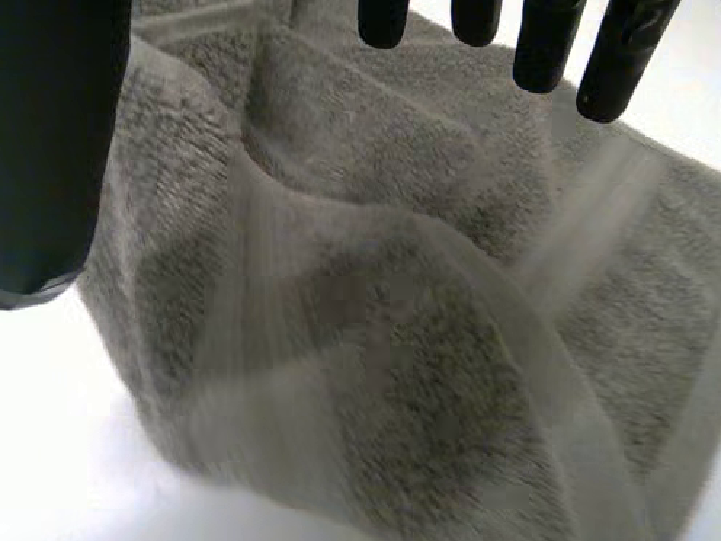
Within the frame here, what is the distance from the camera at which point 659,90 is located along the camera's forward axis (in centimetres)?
38.0

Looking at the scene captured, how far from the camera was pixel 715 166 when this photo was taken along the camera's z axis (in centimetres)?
33.7

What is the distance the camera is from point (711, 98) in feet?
1.301

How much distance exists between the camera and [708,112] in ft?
1.247

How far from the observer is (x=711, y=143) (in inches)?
13.97

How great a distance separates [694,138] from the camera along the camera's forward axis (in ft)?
1.157

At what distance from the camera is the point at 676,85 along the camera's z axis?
394mm
